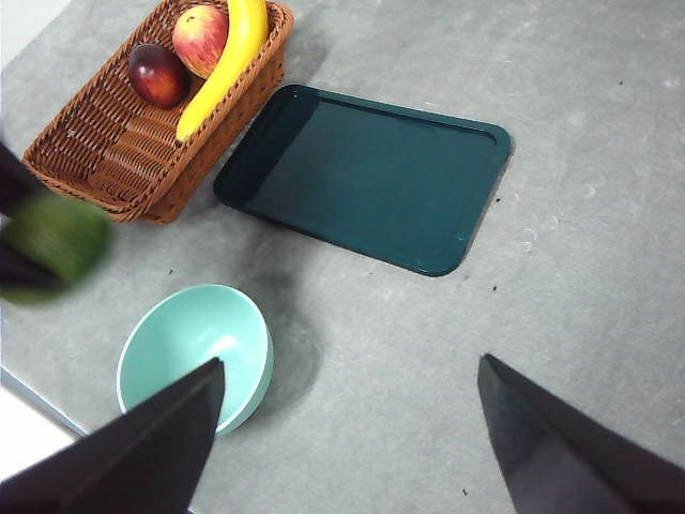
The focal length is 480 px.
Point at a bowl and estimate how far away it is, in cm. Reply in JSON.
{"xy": [194, 343], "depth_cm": 42.0}
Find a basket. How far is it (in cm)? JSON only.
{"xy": [119, 150], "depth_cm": 56.2}
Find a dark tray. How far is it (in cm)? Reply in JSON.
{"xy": [364, 177], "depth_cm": 46.4}
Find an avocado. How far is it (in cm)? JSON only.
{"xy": [54, 241], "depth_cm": 22.5}
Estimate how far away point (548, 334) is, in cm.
36.0
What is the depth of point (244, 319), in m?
0.40
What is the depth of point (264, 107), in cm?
53.8
